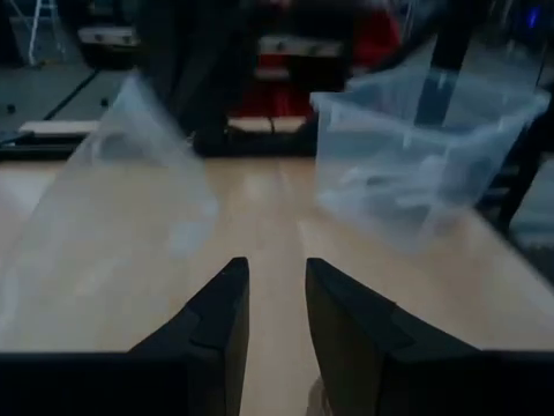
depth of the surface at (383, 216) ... 18.2 in
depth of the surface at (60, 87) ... 138.1 in
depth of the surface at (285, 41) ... 8.7 in
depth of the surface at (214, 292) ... 3.1 in
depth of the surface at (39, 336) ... 12.1 in
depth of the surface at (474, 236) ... 18.9 in
